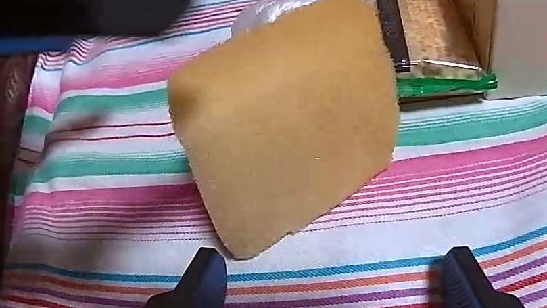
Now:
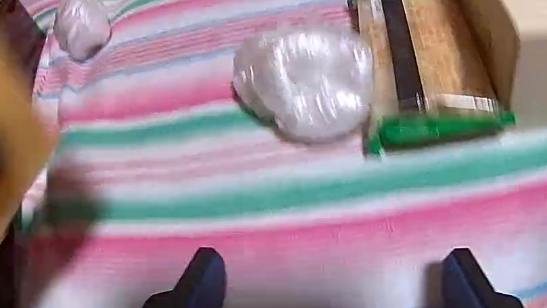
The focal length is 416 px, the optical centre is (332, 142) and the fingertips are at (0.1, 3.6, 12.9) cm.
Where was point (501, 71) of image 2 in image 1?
[483, 37]
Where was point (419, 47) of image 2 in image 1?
[407, 20]
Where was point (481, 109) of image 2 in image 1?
[462, 68]
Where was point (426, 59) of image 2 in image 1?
[413, 30]
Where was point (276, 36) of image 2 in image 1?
[271, 3]
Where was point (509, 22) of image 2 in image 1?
out of view
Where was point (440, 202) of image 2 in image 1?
[423, 158]
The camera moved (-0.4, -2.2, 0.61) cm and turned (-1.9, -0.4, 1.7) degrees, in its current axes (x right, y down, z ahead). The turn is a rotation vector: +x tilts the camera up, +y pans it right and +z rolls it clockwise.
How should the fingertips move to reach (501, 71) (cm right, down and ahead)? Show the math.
Match in image 1: (483, 37)
Lens distortion: noticeable, but triangulation still works here
With the camera's turn undone = (483, 37) rotated by (1.9, 0.4, -1.7) degrees = (484, 17)
Shift in y = 17 - 71 = -54 px
Pixels from centre = 17 - 142 = -125 px
Depth = (focal length · move down - pixels from centre · move ahead) / shift = (416 · (-2.2) - (-125) · 0.61) / (-54) = (-915.2 - (-76.25)) / (-54) = -838.95 / (-54) = 15.5 cm
Right of the camera ≈ 6.8 cm
Down from the camera ≈ -2.8 cm
Offset = (right, down, depth) - fingertips = (6.8, -2.8, 15.5) - (0.1, 3.6, 12.9) = (6.7, -6.4, 2.6) cm
Between the fingers? no
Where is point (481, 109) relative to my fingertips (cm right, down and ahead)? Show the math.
Match in image 1: (462, 68)
Lens distortion: small
With the camera's turn undone = (462, 68) rotated by (1.9, 0.4, -1.7) degrees = (464, 50)
Shift in y = 50 - 109 = -59 px
Pixels from centre = 50 - 142 = -92 px
Depth = (focal length · move down - pixels from centre · move ahead) / shift = (416 · (-2.2) - (-92) · 0.61) / (-59) = (-915.2 - (-56.12)) / (-59) = -859.08 / (-59) = 14.6 cm
Right of the camera ≈ 5.5 cm
Down from the camera ≈ -1.2 cm
Offset = (right, down, depth) - fingertips = (5.5, -1.2, 14.6) - (0.1, 3.6, 12.9) = (5.4, -4.8, 1.7) cm
Between the fingers? no
